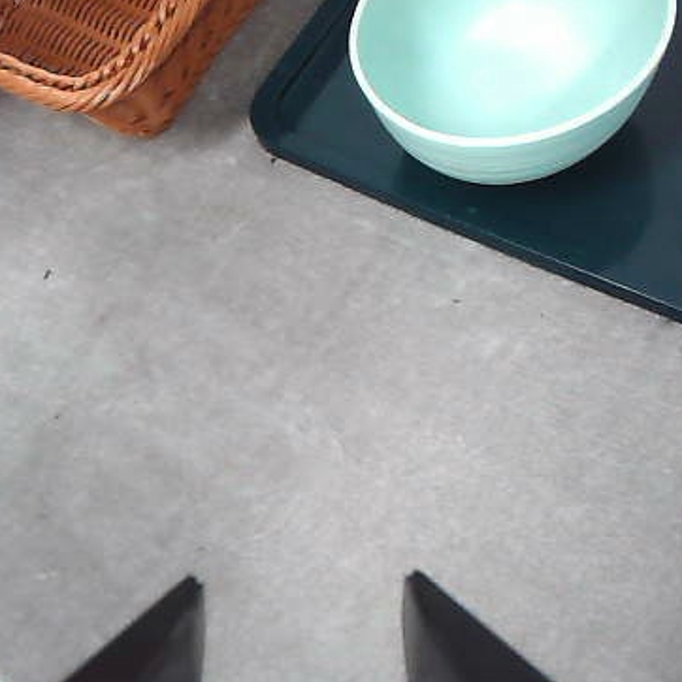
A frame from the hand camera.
Question: Which way should the bowl near x=503, y=61 slide to get closer to the centre of the photo, right or left? Format: JSON
Answer: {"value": "left"}

Question: If this photo were printed as a transparency, would the bowl near x=503, y=61 appear on the right or left when viewed face-up? Format: JSON
Answer: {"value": "right"}

